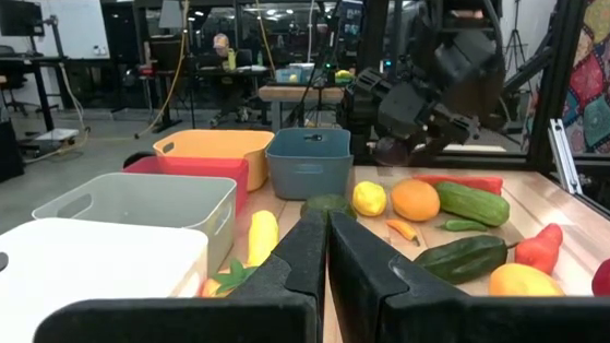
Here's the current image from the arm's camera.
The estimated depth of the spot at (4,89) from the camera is eleven feet.
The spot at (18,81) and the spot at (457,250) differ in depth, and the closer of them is the spot at (457,250).
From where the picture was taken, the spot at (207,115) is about fourteen feet away.
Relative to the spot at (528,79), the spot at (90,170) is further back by nine feet.
